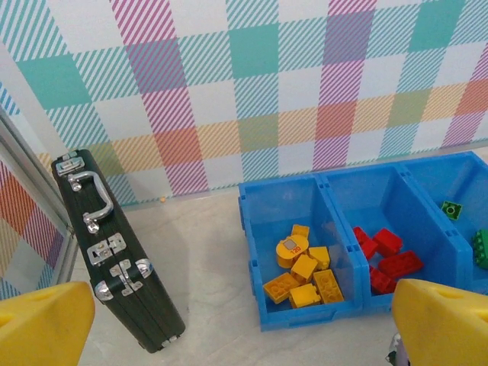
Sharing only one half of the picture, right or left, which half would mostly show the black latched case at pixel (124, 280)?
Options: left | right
left
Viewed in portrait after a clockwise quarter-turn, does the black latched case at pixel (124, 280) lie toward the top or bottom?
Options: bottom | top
top
